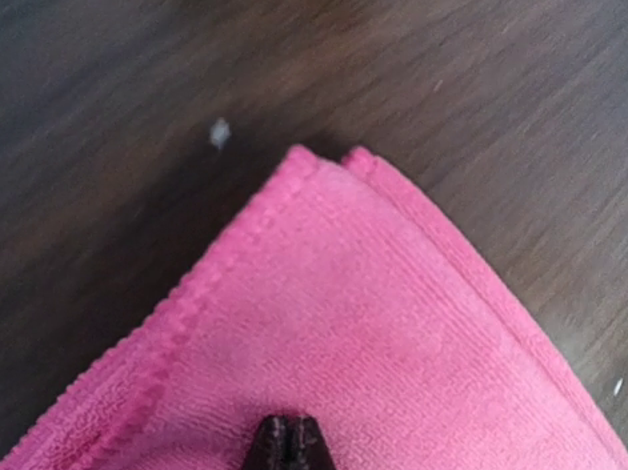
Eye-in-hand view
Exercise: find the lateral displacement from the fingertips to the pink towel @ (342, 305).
1.1 centimetres to the right
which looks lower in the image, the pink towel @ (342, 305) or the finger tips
the finger tips
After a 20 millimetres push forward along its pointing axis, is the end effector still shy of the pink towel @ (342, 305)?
no
